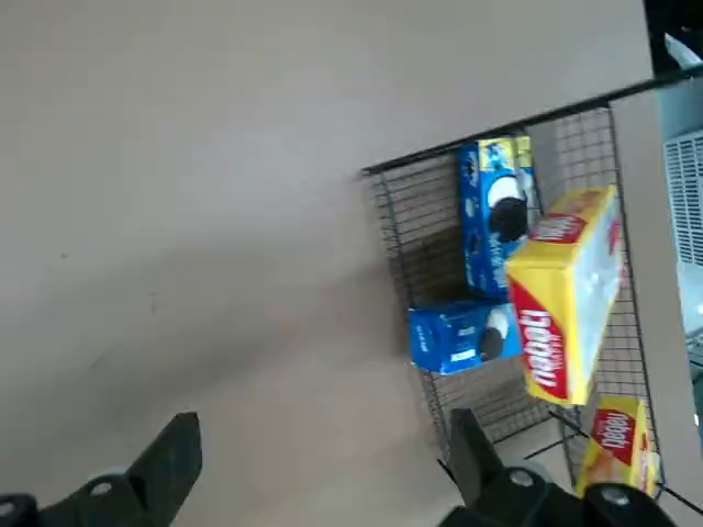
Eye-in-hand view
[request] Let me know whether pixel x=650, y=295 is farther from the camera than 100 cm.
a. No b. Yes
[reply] a
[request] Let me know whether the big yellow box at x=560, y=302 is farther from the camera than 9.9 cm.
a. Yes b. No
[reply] a
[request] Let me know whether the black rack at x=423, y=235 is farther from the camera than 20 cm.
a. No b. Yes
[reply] b
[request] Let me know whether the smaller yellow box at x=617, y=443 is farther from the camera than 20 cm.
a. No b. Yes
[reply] b
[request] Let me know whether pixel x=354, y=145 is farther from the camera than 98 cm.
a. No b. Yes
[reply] a
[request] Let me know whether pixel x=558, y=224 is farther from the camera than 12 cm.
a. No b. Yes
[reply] b
